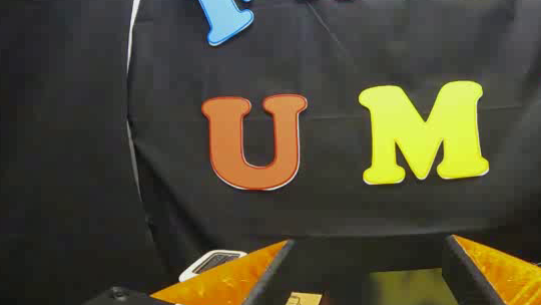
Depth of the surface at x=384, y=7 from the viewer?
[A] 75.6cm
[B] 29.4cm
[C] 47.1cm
A
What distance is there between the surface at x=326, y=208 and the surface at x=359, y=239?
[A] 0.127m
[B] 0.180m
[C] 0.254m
A
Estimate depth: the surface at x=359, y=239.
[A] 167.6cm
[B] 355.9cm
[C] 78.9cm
C
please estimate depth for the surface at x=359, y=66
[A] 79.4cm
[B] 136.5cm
A
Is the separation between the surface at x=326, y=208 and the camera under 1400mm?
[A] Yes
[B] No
A
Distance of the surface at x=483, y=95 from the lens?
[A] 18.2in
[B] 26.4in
B
